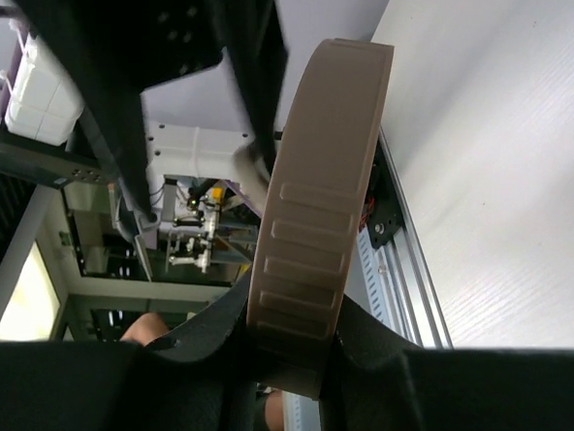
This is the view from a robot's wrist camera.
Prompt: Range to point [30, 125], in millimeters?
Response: Its depth is about 374 mm.

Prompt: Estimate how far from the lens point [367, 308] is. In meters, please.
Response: About 0.095 m.

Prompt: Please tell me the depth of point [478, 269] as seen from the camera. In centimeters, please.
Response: Depth: 33.6 cm.

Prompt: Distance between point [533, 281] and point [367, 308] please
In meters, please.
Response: Roughly 0.250 m.

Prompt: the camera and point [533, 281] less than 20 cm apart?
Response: No

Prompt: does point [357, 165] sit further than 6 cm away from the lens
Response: Yes

